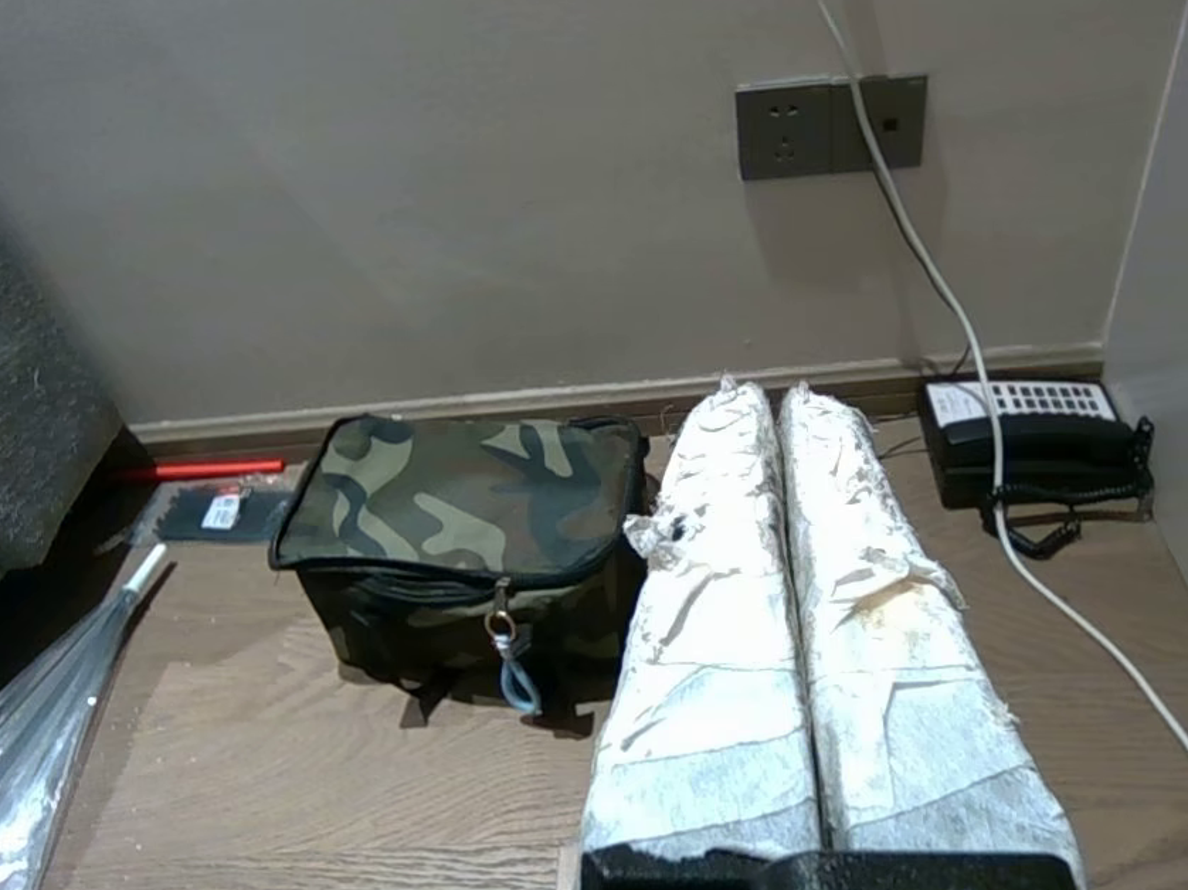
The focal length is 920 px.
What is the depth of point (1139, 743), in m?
0.78
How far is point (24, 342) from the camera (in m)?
0.91
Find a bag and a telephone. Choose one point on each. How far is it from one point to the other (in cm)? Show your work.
Bag: at (448, 544), depth ≈ 78.9 cm
Telephone: at (1079, 457), depth ≈ 94.3 cm
Offset in the image plane ≈ 61.3 cm
Depth offset = 94.3 - 78.9 = 15.4 cm
Distance = √(offset in the image plane² + depth offset²) = √(61.3² + 15.4²) = 63.2 cm
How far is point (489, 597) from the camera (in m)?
0.77
